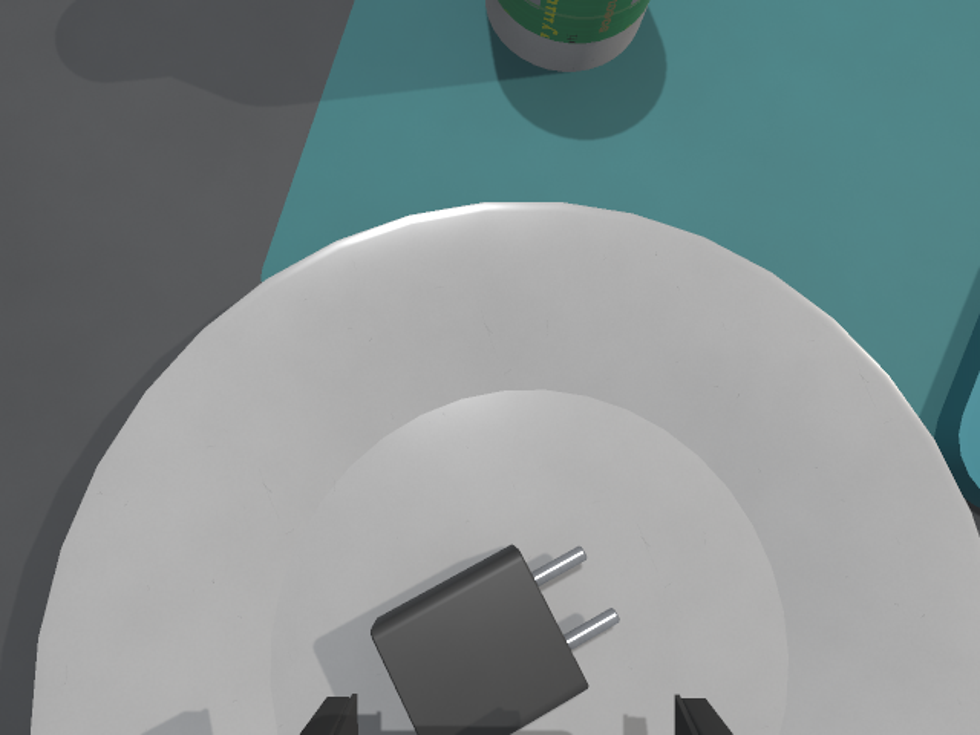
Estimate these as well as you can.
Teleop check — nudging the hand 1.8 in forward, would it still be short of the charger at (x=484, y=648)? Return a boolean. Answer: False
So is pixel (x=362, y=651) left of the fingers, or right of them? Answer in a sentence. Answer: I'm going with left.
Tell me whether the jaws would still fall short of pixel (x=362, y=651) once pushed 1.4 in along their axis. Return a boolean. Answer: True
